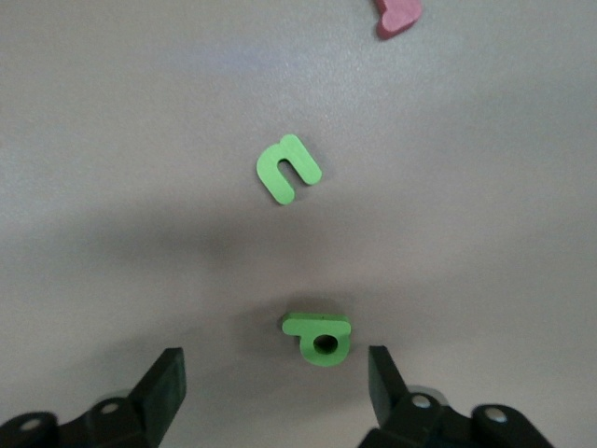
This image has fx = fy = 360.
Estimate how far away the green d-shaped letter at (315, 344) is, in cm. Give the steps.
Physical span ≈ 2.4 cm
Edge pixels: (314, 364), (317, 313)
Span in pixels = √((317 - 314)² + (364 - 313)²) = 51 px
Depth = focal length · physical span / span in pixels = 360 · 2.4 / 51 = 16.9 cm
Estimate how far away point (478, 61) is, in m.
0.15
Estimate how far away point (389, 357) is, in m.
0.14
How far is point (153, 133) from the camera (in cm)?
15.5
